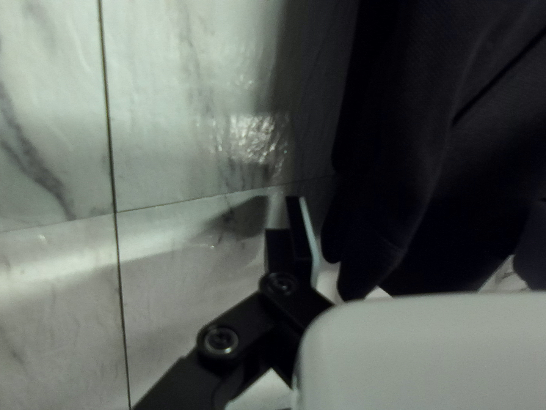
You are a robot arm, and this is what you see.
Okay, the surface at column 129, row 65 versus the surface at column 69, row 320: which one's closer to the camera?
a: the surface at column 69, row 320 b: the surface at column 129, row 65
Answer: b
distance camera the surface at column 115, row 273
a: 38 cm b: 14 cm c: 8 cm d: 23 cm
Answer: b
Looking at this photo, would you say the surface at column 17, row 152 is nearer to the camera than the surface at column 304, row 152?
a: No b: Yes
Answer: b
